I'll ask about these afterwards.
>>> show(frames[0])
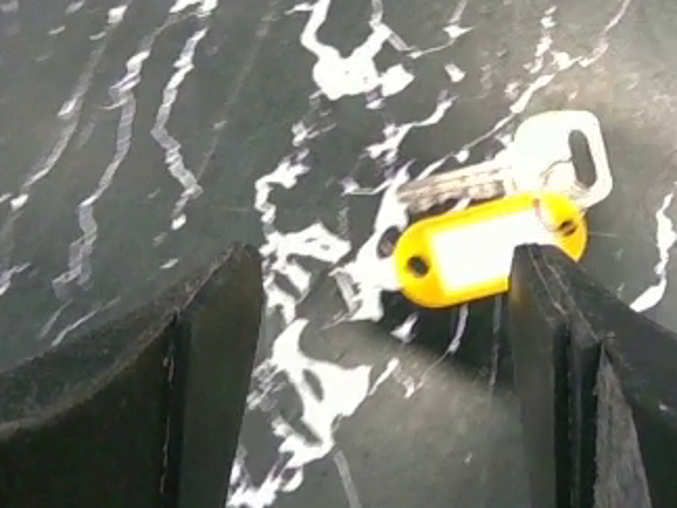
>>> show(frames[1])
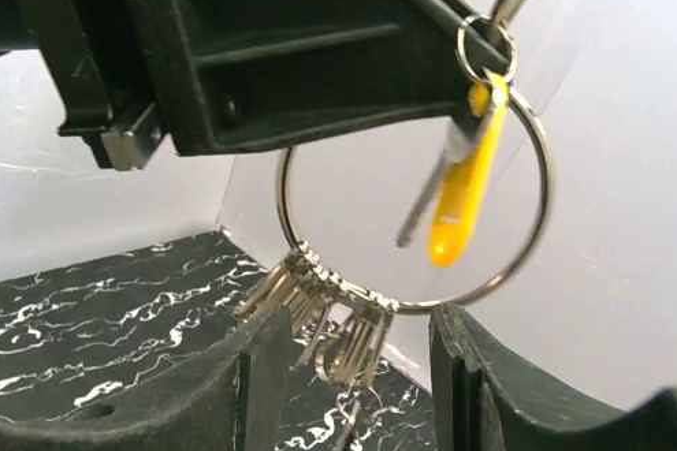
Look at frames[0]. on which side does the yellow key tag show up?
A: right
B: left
A
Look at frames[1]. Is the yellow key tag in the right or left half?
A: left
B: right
B
